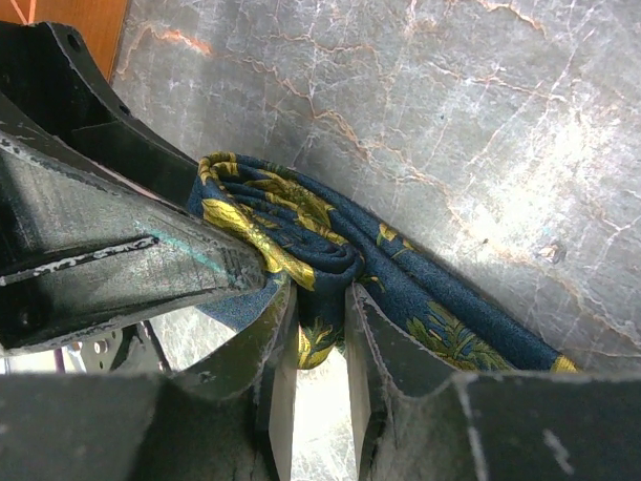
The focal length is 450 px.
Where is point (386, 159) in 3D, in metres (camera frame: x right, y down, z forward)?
(0.023, -0.028, 0.154)

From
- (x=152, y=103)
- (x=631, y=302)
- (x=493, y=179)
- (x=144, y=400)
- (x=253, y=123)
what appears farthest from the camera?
(x=152, y=103)

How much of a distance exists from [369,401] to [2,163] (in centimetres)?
12.4

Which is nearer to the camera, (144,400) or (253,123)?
(144,400)

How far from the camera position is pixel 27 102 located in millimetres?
168

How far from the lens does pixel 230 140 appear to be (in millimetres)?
217

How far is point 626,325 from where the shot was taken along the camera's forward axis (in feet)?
0.354

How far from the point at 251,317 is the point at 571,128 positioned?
111 millimetres

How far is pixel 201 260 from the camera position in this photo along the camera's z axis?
141mm

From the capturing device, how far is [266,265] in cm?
14.5

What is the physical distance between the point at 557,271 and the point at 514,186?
0.025 meters

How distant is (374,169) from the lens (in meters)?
0.158

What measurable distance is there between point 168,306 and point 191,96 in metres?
0.135

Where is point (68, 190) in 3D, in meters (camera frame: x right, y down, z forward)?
(-0.073, -0.015, 0.133)

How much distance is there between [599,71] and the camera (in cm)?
10.8

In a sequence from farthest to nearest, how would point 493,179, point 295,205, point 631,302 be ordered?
point 295,205, point 493,179, point 631,302

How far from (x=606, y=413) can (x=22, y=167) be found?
148 mm

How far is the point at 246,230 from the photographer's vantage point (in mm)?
144

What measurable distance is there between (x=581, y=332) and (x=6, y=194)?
0.541 feet

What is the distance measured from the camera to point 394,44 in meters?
0.148

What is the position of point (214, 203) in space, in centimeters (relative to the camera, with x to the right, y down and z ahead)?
(-3.4, -1.2, 14.8)

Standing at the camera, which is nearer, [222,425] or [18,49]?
[222,425]
